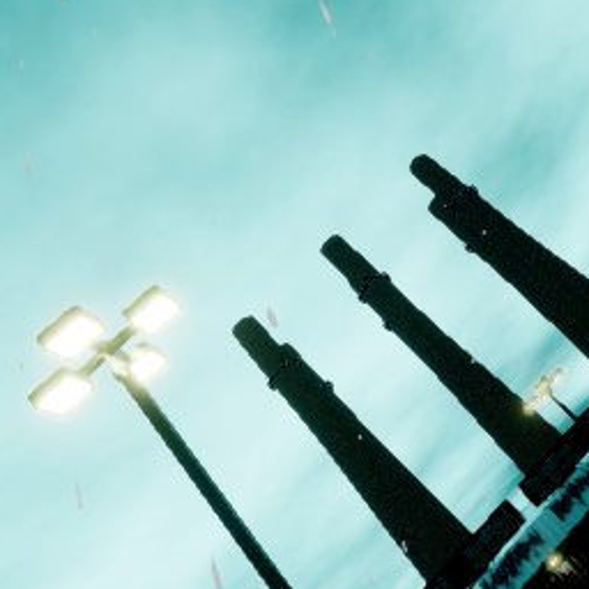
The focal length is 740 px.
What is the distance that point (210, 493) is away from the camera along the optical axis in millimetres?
11161

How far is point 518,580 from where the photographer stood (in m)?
40.6

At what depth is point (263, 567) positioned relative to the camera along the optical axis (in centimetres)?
1050

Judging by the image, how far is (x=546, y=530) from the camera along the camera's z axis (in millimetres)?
42725

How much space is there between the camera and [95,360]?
1273 centimetres
